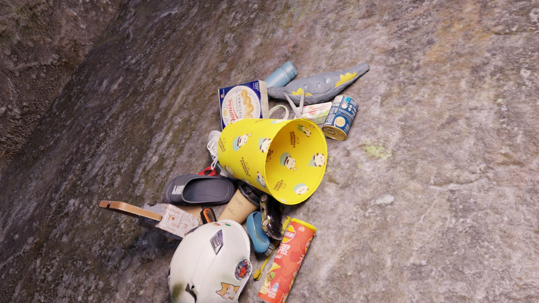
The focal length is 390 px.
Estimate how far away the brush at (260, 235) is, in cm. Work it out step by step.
Opposite edges: (249, 214), (269, 255)
Physical span parallel to the image plane ~ 12.4 cm
Span in pixels = sqrt((269 - 249)**2 + (255 - 214)**2) = 46 px
Distance = focal length * physical span / span in pixels = 390 * 12.4 / 46 = 105.1 cm
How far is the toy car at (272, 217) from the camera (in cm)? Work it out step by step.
Opposite edges: (269, 195), (272, 238)
Physical span parallel to the image plane ~ 11.9 cm
Span in pixels = sqrt((272 - 269)**2 + (238 - 195)**2) = 43 px
Distance = focal length * physical span / span in pixels = 390 * 11.9 / 43 = 107.9 cm
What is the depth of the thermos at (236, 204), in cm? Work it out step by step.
Opposite edges: (243, 182), (219, 220)
Physical span parallel to the image plane ~ 13.2 cm
Span in pixels = sqrt((243 - 219)**2 + (220 - 182)**2) = 45 px
Distance = focal length * physical span / span in pixels = 390 * 13.2 / 45 = 114.4 cm
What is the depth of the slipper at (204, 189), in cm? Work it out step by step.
Opposite edges: (165, 189), (236, 189)
Physical span parallel to the image plane ~ 23.1 cm
Span in pixels = 236 - 165 = 71 px
Distance = focal length * physical span / span in pixels = 390 * 23.1 / 71 = 126.9 cm
